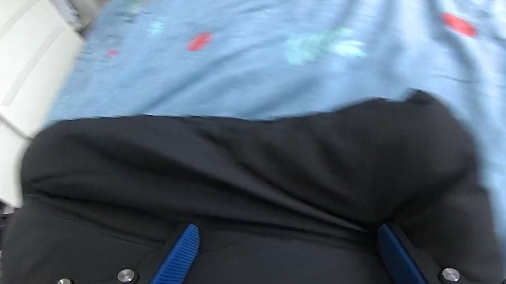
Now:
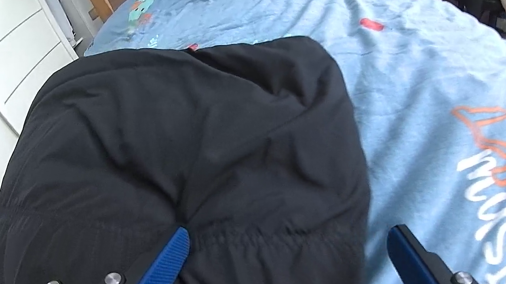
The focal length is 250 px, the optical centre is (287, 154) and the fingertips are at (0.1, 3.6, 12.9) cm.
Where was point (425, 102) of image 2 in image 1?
out of view
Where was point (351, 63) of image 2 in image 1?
[452, 97]
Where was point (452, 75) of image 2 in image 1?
out of view
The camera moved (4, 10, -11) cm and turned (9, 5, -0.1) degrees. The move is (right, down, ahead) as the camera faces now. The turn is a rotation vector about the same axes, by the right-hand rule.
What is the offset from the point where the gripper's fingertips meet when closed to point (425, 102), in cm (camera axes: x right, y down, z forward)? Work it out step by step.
Same point in image 1: out of view, so can't triangulate
Estimated depth: about 22.4 cm
Right of the camera: about 14.2 cm
Down from the camera: about -5.4 cm
From the fingertips = (right, down, depth) - fingertips = (14.2, -5.4, 22.4) - (0.1, 3.6, 12.9) = (14.1, -9.0, 9.5) cm
Is that point where the fingertips would close? no
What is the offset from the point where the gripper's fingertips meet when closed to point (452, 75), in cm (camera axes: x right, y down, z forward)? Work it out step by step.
Same point in image 1: out of view, so can't triangulate
Estimated depth: about 23.7 cm
Right of the camera: about 19.4 cm
Down from the camera: about -9.4 cm
From the fingertips = (right, down, depth) - fingertips = (19.4, -9.4, 23.7) - (0.1, 3.6, 12.9) = (19.3, -13.0, 10.8) cm
Is that point where the fingertips would close? no
